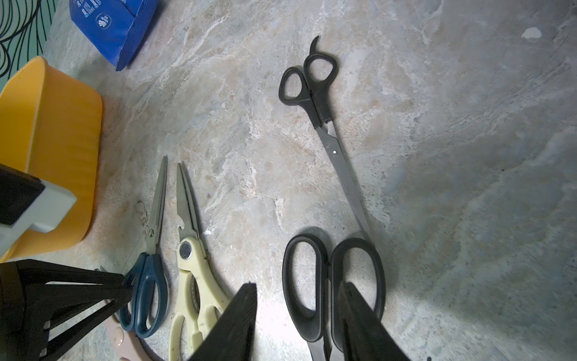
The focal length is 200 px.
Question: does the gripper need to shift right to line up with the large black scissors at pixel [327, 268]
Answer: Yes

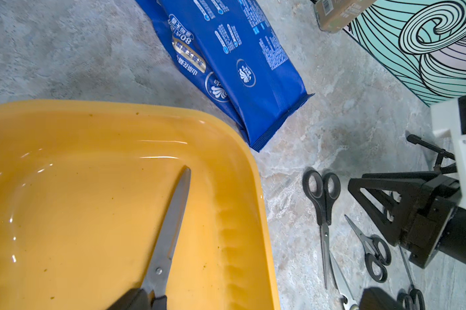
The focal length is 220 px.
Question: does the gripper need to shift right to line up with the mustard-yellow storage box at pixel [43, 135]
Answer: No

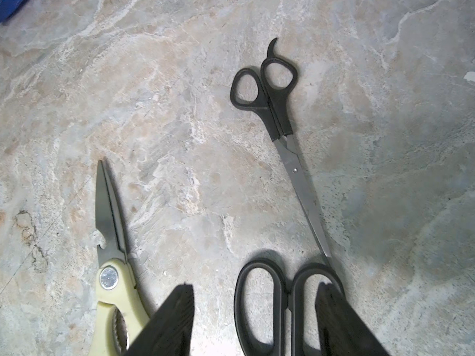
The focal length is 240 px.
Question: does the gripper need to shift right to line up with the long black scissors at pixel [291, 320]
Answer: Yes

